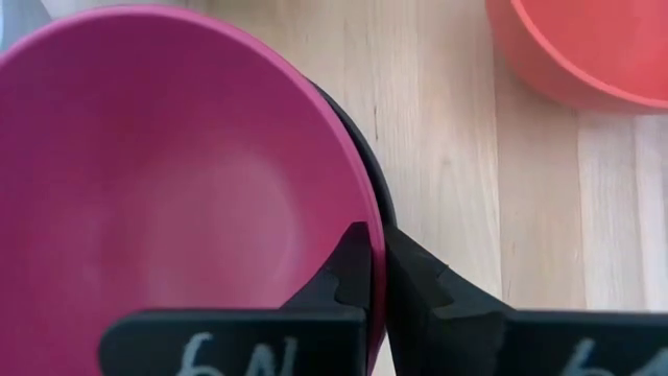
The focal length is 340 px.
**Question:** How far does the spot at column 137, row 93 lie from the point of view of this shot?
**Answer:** approximately 11.3 cm

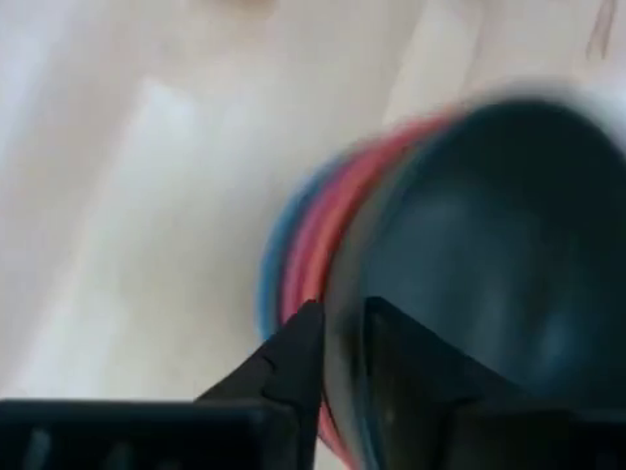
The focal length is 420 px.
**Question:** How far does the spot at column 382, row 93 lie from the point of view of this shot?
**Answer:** approximately 28.7 cm

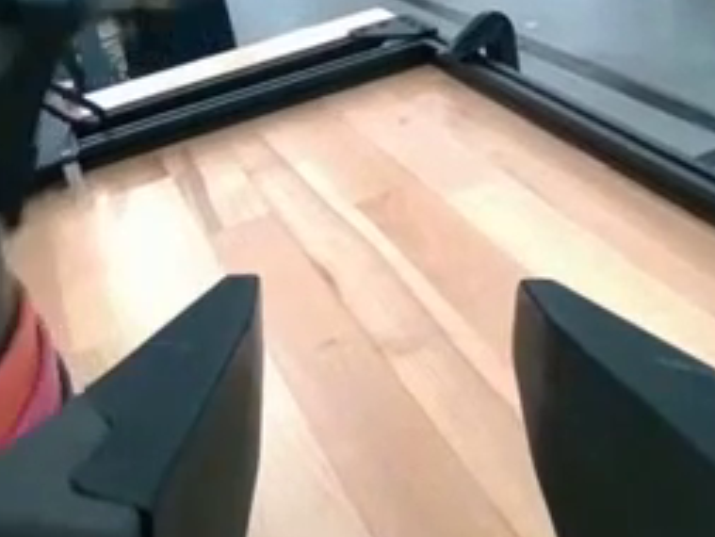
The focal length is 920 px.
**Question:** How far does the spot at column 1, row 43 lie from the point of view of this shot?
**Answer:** approximately 28.4 cm

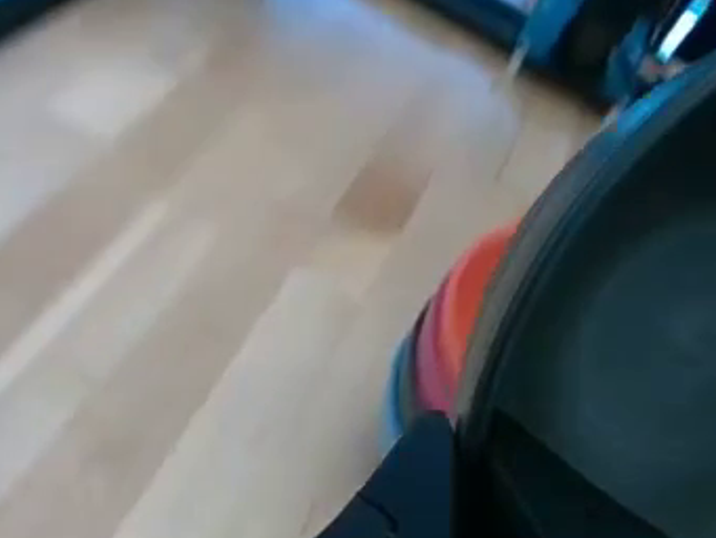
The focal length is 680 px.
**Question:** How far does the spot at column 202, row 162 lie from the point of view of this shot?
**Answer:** approximately 46.7 cm

